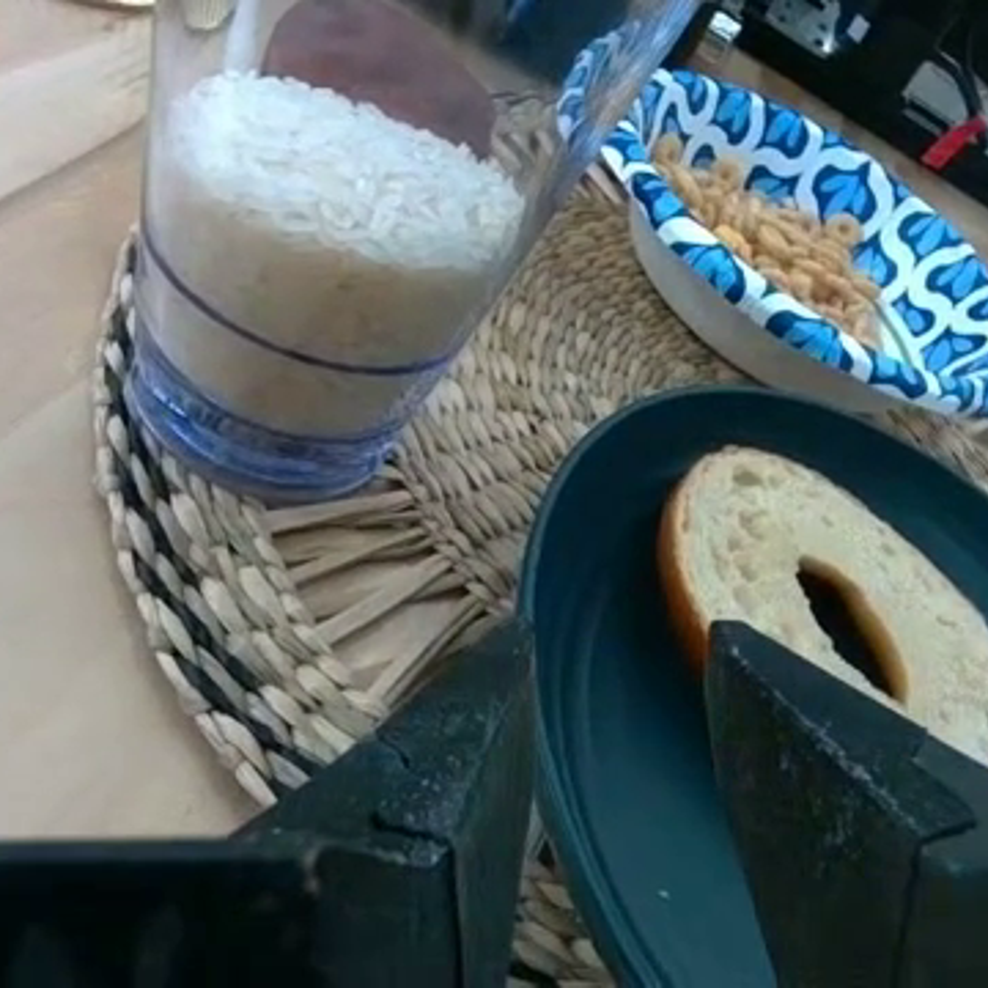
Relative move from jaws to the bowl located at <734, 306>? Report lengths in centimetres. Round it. 5 cm to the right, 2 cm up and 17 cm forward.
